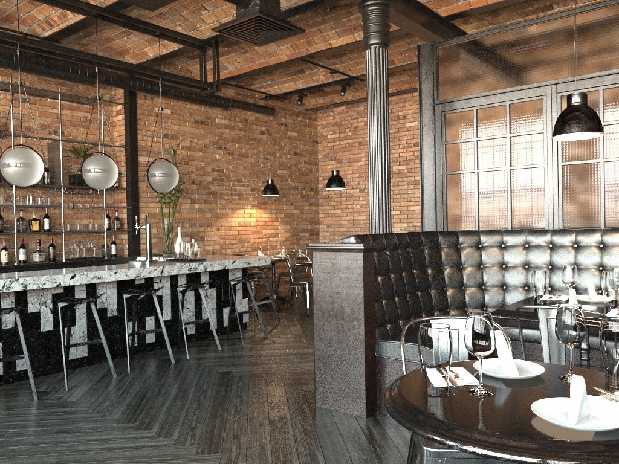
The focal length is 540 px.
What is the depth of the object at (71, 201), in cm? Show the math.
Opposite edges: (71, 190), (71, 209)
Physical size ≈ 24.1 cm
Size in the image = 209 − 190 = 19 px
Distance from the camera = focal length × physical size ÷ size in the image = 540 × 24.1 ÷ 19 = 684.9 cm
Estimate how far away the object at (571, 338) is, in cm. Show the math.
Opposite edges: (569, 305), (569, 382)
Physical size ≈ 25.4 cm
Size in the image = 382 − 305 = 77 px
Distance from the camera = focal length × physical size ÷ size in the image = 540 × 25.4 ÷ 77 = 178.1 cm
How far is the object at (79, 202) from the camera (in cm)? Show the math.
Opposite edges: (79, 192), (80, 210)
Physical size ≈ 22.6 cm
Size in the image = √((80 − 79)² + (210 − 192)²) = 18 px
Distance from the camera = focal length × physical size ÷ size in the image = 540 × 22.6 ÷ 18 = 678.0 cm
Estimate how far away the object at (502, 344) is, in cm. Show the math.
Opposite edges: (495, 331), (543, 372)
Physical size ≈ 22.0 cm
Size in the image = √((543 − 495)² + (372 − 331)²) = 63 px
Distance from the camera = focal length × physical size ÷ size in the image = 540 × 22.0 ÷ 63 = 188.6 cm
